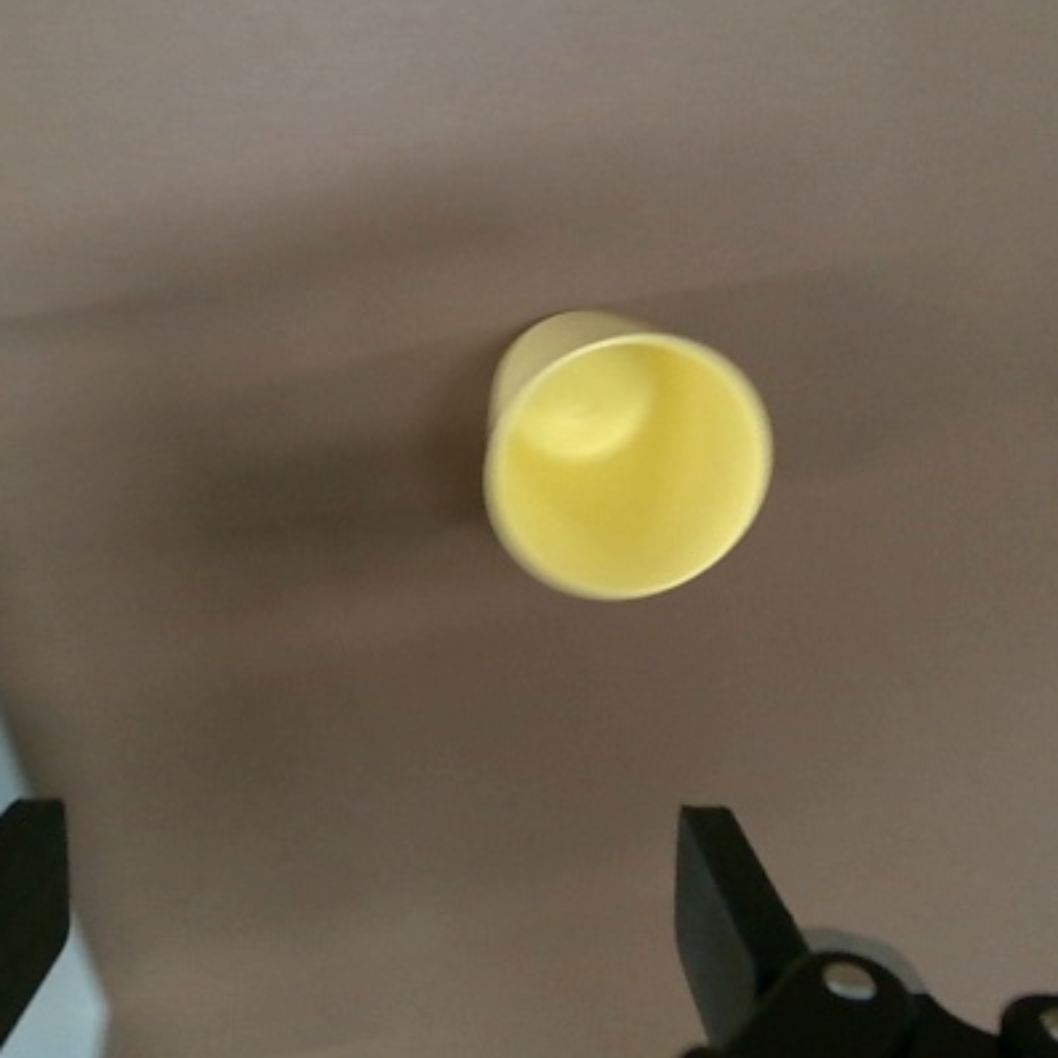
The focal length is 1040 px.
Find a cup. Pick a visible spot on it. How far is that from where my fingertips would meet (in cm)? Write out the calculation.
Where the fingertips would meet: at (377, 820), depth ~ 16.4 cm
Cup: at (627, 473), depth ~ 35.2 cm
Ahead = object depth - fingertip depth = 35.2 - 16.4 = 18.8 cm
Right of the fingertips ~ 7.3 cm
Down from the fingertips ~ -4.8 cm
Straight-line distance = sqrt(ahead**2 + right**2 + down**2) = sqrt(18.8**2 + 7.3**2 + (-4.8)**2) = 20.7 cm
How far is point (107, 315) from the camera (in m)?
0.342
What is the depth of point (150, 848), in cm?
41.6
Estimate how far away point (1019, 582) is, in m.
0.400
